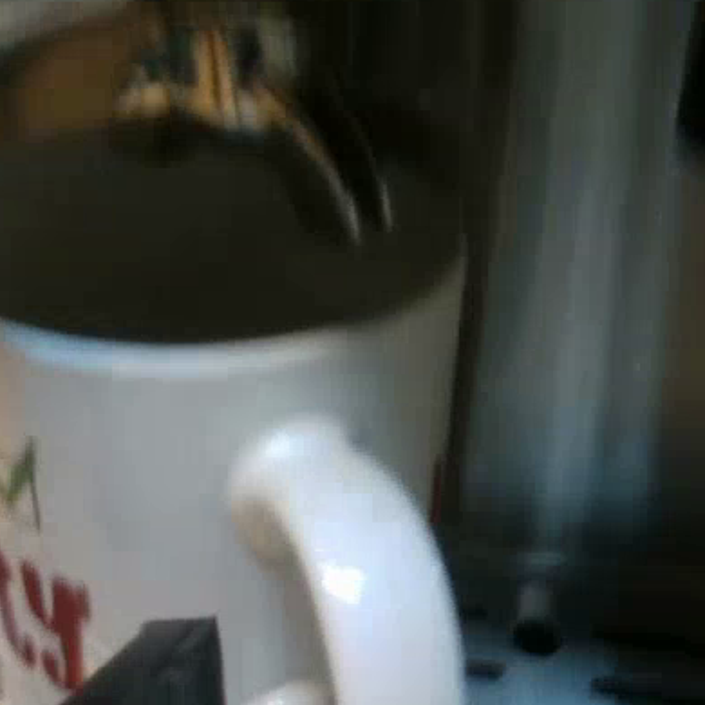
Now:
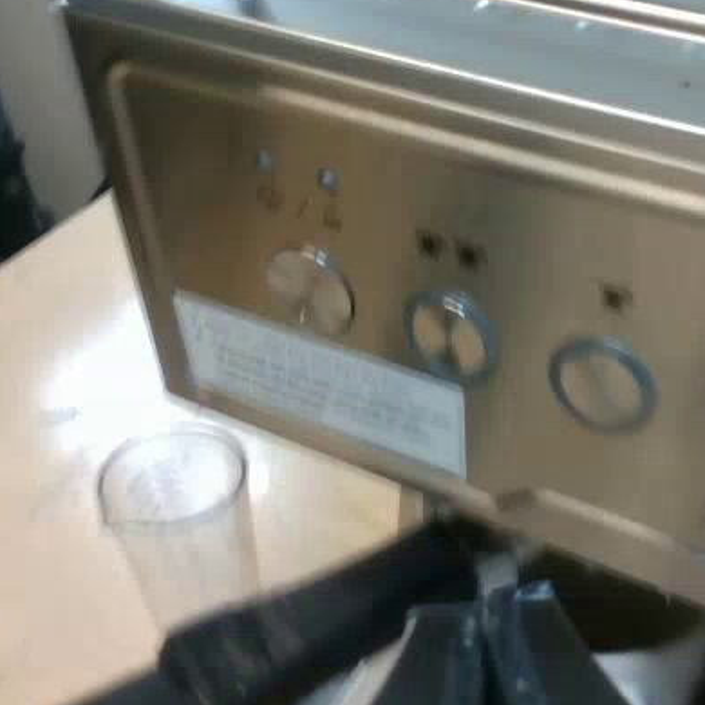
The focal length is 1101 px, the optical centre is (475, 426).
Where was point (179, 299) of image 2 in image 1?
out of view
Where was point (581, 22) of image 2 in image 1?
out of view
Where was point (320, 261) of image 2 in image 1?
out of view
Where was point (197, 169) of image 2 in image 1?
out of view
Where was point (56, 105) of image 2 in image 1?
out of view
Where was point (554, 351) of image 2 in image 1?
out of view
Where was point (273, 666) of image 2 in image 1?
out of view
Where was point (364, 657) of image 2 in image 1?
out of view
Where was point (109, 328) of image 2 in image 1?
out of view
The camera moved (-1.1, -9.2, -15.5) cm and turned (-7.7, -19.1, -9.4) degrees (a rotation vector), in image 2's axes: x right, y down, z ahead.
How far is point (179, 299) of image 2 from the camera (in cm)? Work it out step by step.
Same point in image 1: out of view, so can't triangulate
Depth ≈ 22.8 cm
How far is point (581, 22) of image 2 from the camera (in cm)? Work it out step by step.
Same point in image 1: out of view, so can't triangulate
Depth ≈ 17.5 cm
